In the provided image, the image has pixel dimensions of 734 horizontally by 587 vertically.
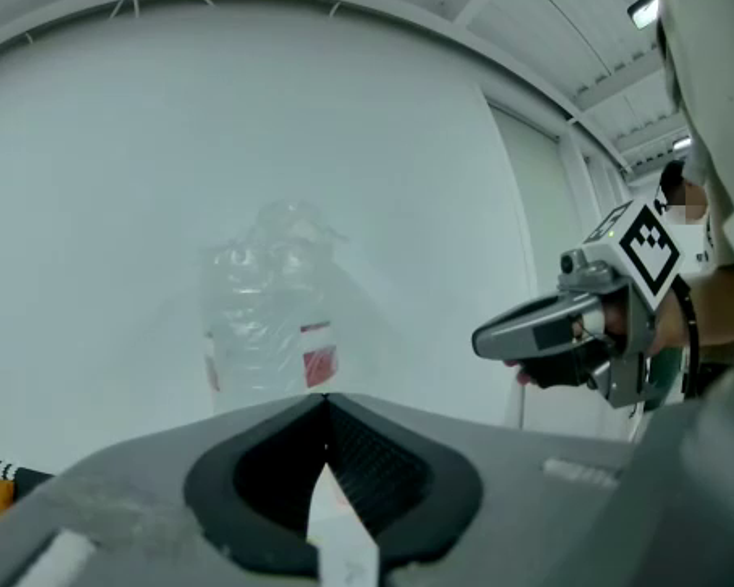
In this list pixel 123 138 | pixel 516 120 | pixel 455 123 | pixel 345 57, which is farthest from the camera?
pixel 516 120

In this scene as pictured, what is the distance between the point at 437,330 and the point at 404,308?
173mm

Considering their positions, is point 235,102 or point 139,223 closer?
point 139,223

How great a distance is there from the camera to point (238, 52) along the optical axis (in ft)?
2.138

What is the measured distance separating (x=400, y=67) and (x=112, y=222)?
1513 millimetres

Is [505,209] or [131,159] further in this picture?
[505,209]

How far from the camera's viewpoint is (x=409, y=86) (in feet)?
3.361

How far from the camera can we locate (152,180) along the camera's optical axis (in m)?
0.537

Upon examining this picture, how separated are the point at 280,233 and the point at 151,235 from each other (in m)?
0.535

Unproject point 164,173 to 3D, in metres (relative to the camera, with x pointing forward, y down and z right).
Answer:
(0.553, -0.381, -0.637)

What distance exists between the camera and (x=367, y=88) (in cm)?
90.7

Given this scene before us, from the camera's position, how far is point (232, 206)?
65.1 cm

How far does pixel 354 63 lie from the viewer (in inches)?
35.13

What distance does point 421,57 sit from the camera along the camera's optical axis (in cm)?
110.7

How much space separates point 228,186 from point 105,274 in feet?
1.582

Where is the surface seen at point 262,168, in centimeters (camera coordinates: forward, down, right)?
(69.6, -41.6, -33.6)

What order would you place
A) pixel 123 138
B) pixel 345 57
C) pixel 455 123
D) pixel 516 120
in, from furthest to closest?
pixel 516 120, pixel 455 123, pixel 345 57, pixel 123 138

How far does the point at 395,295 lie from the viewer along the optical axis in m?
0.877

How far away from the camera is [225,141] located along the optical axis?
0.642 meters

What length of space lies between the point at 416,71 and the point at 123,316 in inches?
68.84

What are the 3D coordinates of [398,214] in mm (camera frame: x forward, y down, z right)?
(911, -299, 126)

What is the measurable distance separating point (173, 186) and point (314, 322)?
66.0cm

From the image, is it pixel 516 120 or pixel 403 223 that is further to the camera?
pixel 516 120
